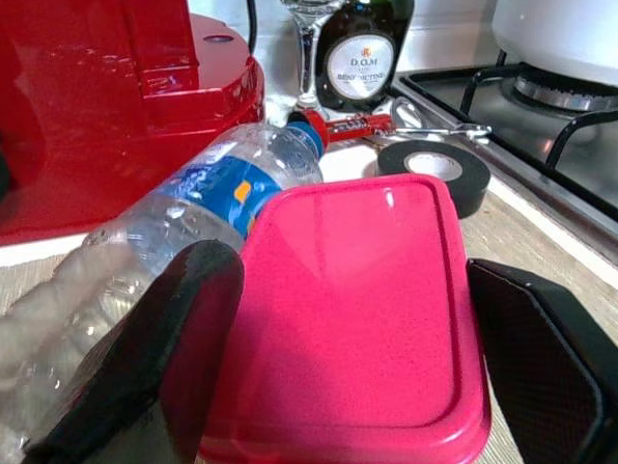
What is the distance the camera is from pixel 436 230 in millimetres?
120

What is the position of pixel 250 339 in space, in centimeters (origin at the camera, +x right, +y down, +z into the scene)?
(-1.4, 2.6, 10.2)

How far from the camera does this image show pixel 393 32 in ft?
1.15

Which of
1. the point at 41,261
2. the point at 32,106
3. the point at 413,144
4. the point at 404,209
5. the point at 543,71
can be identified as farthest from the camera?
the point at 543,71

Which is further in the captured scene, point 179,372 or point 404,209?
point 404,209

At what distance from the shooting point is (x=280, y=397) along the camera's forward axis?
0.09 meters

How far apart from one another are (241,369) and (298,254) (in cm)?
3.8

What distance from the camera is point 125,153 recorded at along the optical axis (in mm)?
223

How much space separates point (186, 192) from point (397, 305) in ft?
0.32

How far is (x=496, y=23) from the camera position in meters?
0.39

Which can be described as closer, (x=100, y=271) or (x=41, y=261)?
(x=100, y=271)

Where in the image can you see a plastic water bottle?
(216, 185)

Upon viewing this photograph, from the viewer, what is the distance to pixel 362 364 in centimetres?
9.0

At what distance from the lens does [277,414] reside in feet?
0.28

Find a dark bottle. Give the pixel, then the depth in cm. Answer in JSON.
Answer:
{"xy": [359, 46], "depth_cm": 34.2}

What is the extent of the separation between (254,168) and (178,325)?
12.3 centimetres

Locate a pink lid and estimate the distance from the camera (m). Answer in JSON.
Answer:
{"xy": [355, 291], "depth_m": 0.107}

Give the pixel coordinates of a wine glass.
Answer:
(312,20)

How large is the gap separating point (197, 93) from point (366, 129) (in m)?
0.14

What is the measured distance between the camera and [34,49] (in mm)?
184

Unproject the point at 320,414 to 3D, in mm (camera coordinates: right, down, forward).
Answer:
(2, 36, 83)
